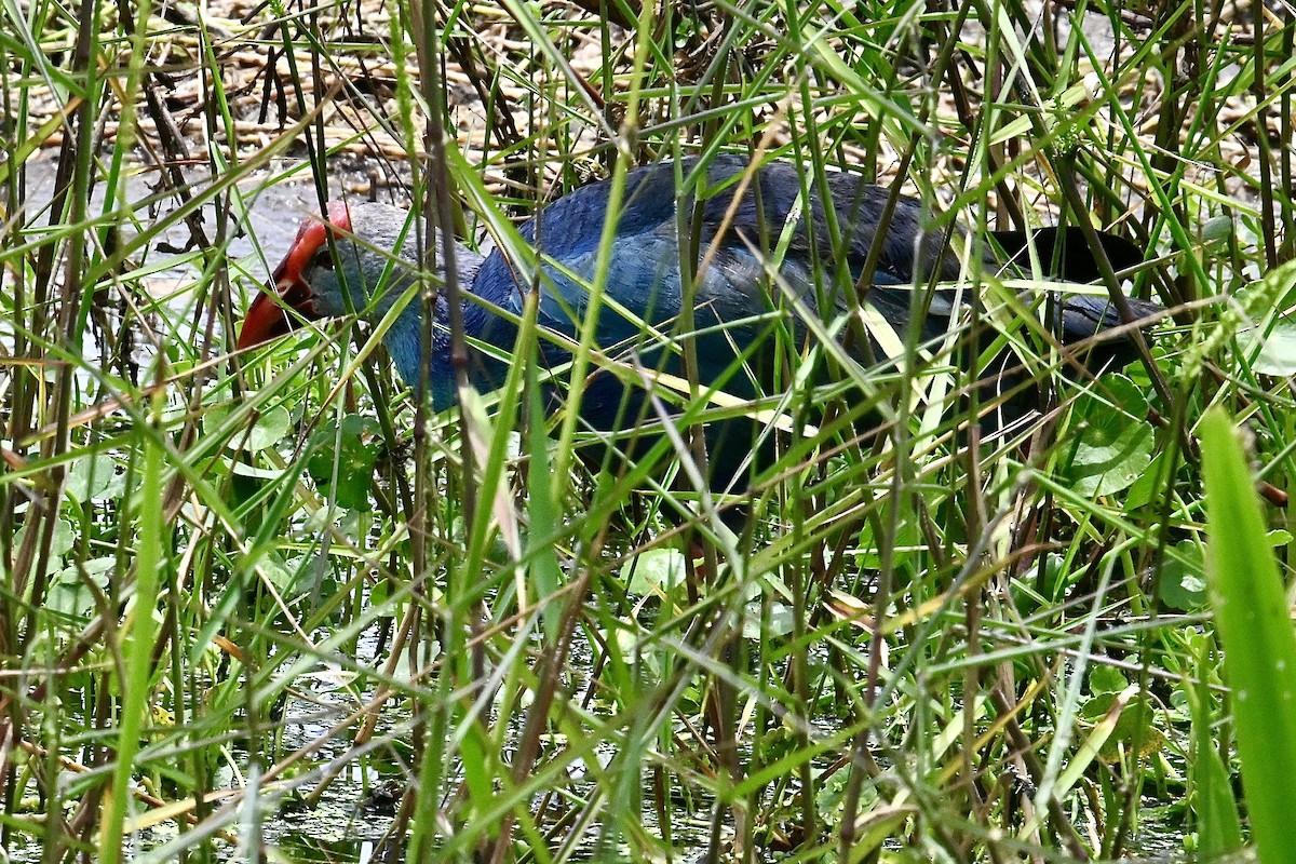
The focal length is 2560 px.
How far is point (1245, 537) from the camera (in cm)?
59.7
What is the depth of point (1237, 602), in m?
0.601
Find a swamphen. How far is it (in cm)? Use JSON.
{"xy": [660, 292], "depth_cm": 103.3}
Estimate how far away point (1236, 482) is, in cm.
59.5
